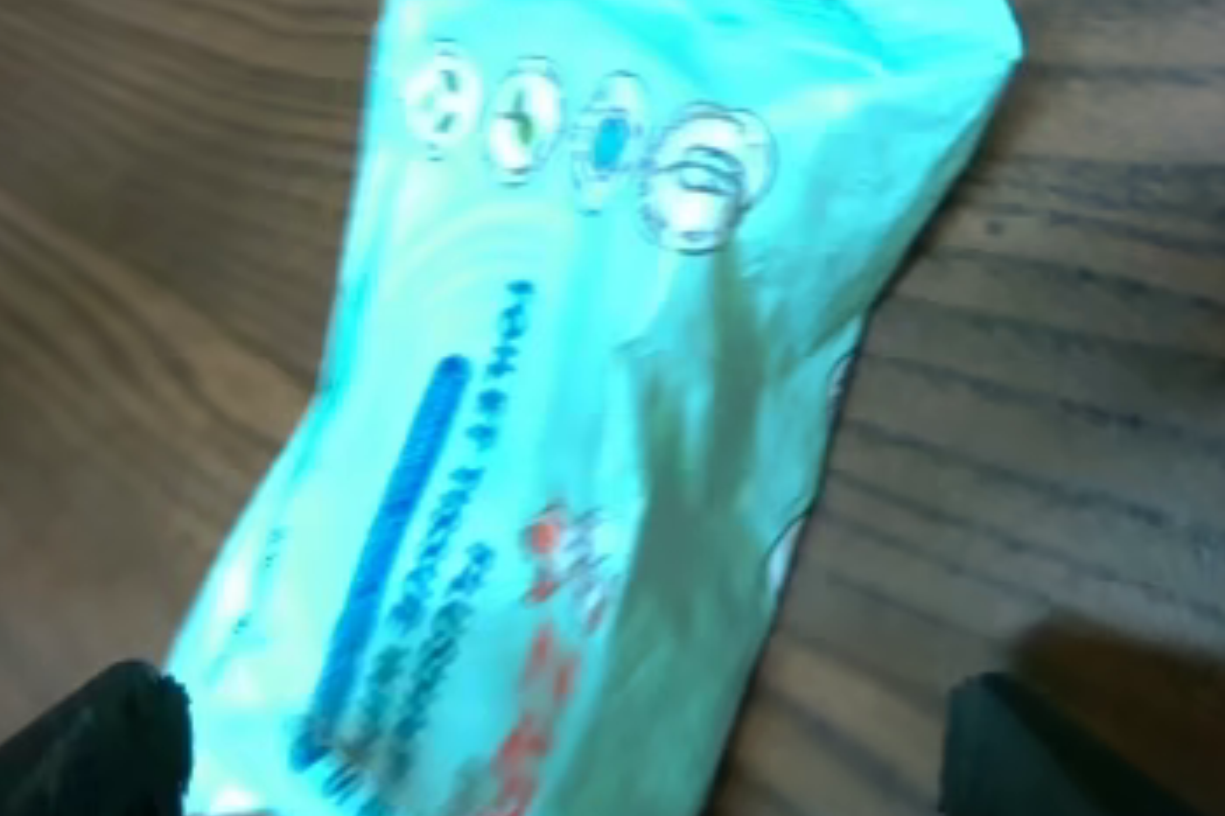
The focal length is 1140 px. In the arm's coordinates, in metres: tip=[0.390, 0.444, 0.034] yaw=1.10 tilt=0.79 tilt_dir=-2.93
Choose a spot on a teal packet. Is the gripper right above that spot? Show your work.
Teal packet: at (666, 127)
Where the gripper would land: (697, 693)
Error right in the image ≈ 0.001 m
Error up in the image ≈ 0.055 m
Image right, in the arm's axes = (cos(yaw), sin(yaw)) = (cos(1.10), sin(1.10)) = (0.454, 0.891)
Image up, in the arm's axes = (-sin(yaw), cos(yaw)) = (-0.891, 0.454)
Move = error right * image right + error up * image up = 0.001 * (0.454, 0.891) + 0.055 * (-0.891, 0.454) = (-0.049, 0.026) m
Goal = tip + move = (0.390, 0.444) + (-0.049, 0.026) = (0.341, 0.470) m
Distance to move = sqrt((-0.049)^2 + 0.026^2) = 0.055 m
Lined up (within 0.02 m)? 0.055 >= 0.02, so no
